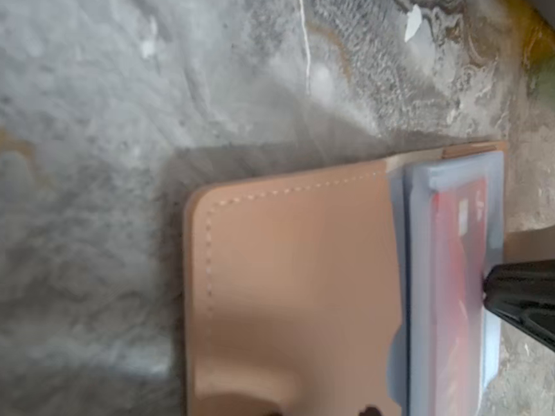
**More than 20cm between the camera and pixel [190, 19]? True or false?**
False

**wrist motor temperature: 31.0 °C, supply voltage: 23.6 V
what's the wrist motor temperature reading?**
the wrist motor temperature is 31.0 °c.

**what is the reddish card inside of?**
a clear plastic sleeve

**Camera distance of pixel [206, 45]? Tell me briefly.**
The camera is 8.3cm from pixel [206, 45].

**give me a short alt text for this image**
a gripper tip beside an open wallet-like holder on a mottled surface.

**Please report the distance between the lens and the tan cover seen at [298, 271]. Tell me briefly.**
It's roughly 10.0cm from the lens.

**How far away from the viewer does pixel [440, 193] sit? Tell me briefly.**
About 12.7cm from the camera.

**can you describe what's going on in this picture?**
a tan card holder with stitched edges lies open on a grey, marbled-looking surface. it has clear plastic sleeves on the right, with a reddish card visible inside. a dark gripper tip reaches in from the right edge, close to the sleeves.

